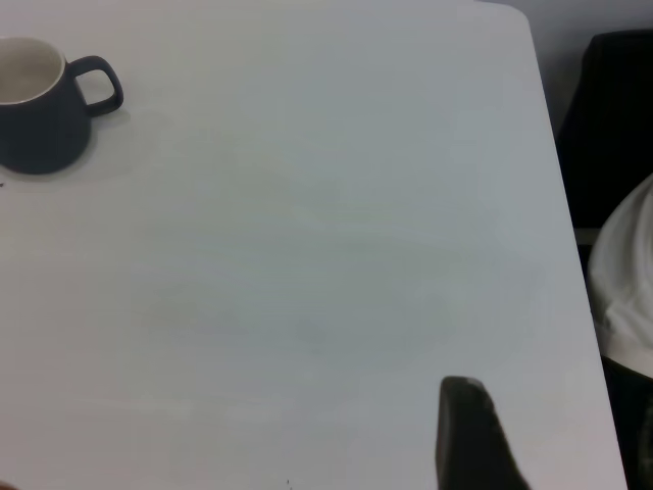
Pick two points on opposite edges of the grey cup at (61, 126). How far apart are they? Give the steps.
True size ~ 10.1 cm
Opposite edges: (61, 53), (61, 169)
Size in pixels = 169 - 53 = 116 px
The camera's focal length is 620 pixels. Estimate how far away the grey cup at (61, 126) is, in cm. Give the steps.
Distance from the camera = focal length * true size / size in pixels = 620 * 10.1 / 116 = 54.0 cm
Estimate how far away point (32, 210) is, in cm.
53.5
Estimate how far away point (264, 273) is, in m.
0.524
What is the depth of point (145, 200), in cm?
55.0
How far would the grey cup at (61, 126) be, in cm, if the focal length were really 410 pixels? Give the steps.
Distance from the camera = focal length * true size / size in pixels = 410 * 10.1 / 116 = 35.7 cm
